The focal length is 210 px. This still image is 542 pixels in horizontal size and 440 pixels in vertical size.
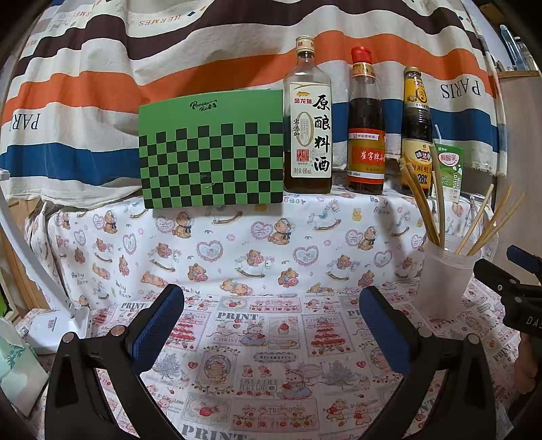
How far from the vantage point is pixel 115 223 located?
252 mm

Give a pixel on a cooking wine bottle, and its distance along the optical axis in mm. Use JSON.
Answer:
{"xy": [308, 129], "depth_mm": 259}

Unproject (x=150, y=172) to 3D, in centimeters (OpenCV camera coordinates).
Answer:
(-14.2, -6.4, 21.3)

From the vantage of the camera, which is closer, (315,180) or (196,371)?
(196,371)

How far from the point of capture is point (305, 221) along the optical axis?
0.271 m

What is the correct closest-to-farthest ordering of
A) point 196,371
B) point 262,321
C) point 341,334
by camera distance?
point 196,371 < point 341,334 < point 262,321

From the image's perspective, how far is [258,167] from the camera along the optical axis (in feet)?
0.730

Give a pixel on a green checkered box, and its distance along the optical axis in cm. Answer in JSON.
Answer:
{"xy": [212, 152], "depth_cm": 21.3}

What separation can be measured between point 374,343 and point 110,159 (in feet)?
1.468

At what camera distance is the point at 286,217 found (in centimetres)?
26.7

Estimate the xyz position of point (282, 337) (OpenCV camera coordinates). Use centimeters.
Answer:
(1.4, 13.0, 21.7)

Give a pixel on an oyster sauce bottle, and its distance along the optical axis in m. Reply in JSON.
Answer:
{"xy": [416, 135], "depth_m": 0.259}

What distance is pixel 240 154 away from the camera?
0.708ft

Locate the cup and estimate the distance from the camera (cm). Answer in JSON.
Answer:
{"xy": [442, 284], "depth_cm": 19.5}

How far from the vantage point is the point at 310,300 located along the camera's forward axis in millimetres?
288

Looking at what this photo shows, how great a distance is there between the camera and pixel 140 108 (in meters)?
0.185

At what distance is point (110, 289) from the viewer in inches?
11.23

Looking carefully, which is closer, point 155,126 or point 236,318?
point 155,126

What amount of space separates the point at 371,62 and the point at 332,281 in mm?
370

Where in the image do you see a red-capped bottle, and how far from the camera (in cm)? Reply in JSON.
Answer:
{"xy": [366, 135], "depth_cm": 26.6}

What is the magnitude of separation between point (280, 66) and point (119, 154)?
1.038 ft

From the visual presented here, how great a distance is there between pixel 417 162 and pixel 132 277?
499 millimetres
